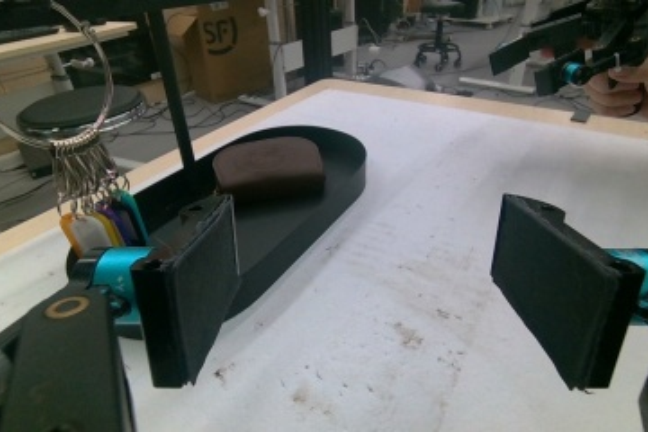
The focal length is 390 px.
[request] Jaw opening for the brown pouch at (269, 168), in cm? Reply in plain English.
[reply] From the image, the width of the brown pouch at (269, 168) is estimated at 10.1 cm.
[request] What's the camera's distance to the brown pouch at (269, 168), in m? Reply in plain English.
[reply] In camera coordinates, the brown pouch at (269, 168) has a depth of 0.374 m.
